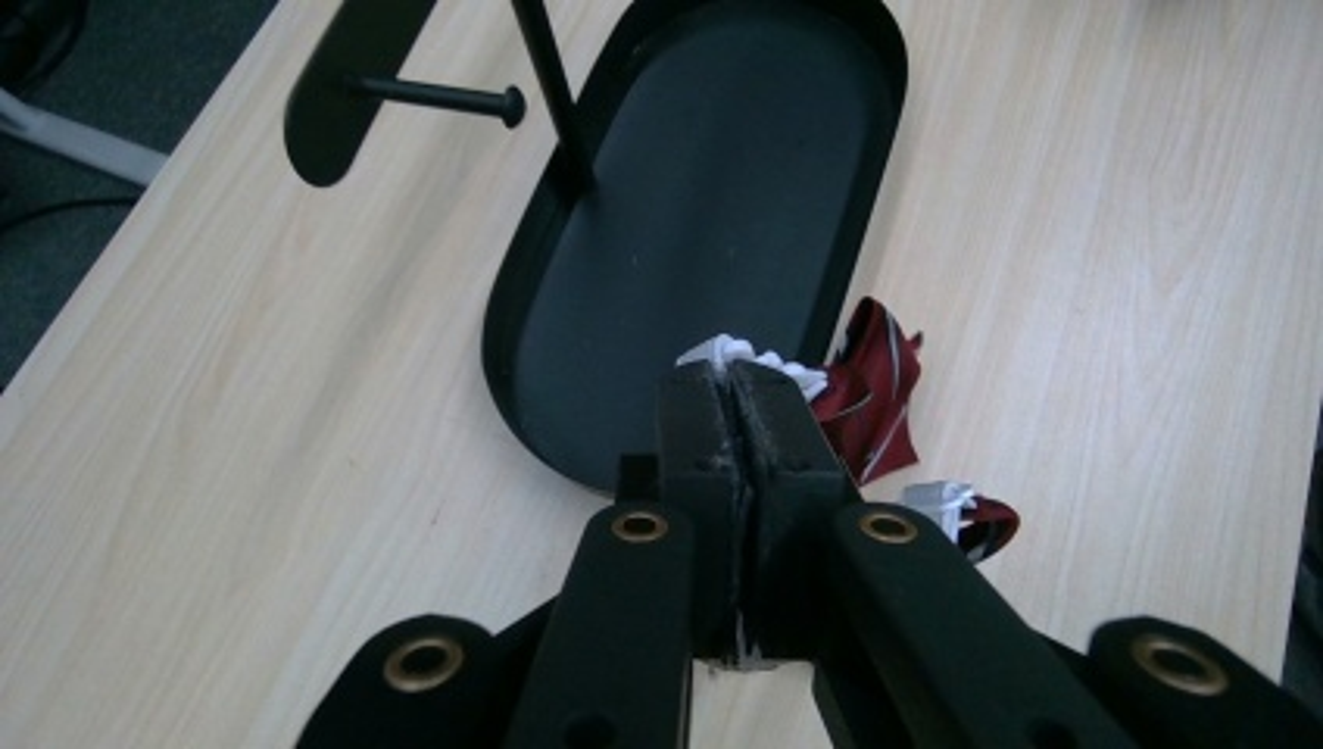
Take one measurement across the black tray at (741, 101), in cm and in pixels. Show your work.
Physical size ≈ 15.6 cm
Opposite edges: (542, 180), (847, 282)
Size in the image = √((847 - 542)² + (282 - 180)²) = 322 px
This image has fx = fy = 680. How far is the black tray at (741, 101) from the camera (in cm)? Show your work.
Depth = focal length × physical size / size in the image = 680 × 15.6 / 322 = 32.9 cm
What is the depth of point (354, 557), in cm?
30.9
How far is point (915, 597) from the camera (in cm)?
6.2
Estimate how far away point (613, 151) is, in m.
0.358
